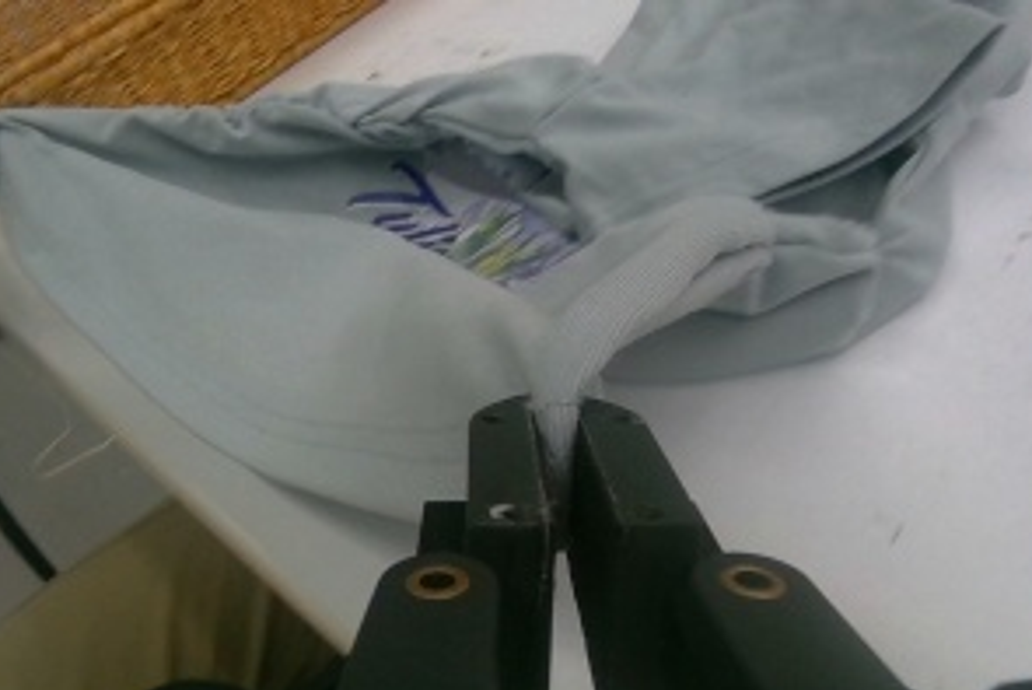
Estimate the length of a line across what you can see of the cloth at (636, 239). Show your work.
Real size ≈ 28.9 cm
Edges: (89, 335), (947, 186)
Apparent size = sqrt((947 - 89)^2 + (335 - 186)^2) = 871 px
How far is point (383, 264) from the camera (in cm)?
22.1
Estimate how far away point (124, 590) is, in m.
0.417
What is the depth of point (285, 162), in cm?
31.5
